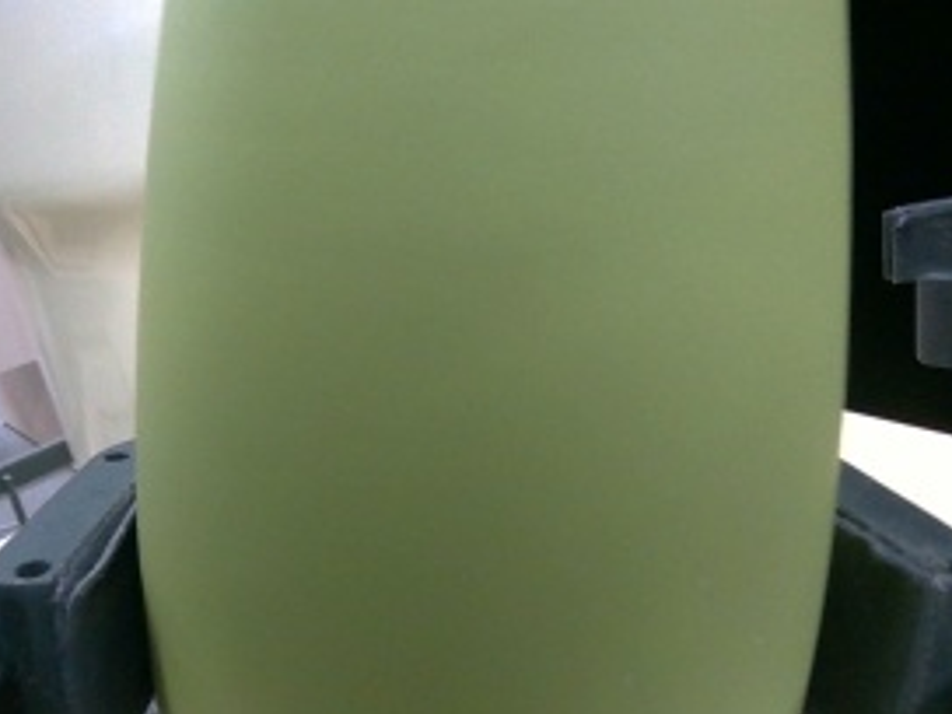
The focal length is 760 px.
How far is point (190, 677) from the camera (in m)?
0.068
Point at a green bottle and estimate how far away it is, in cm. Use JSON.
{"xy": [491, 292], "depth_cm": 5.1}
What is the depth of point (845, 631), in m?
0.076
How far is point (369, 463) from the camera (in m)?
0.055
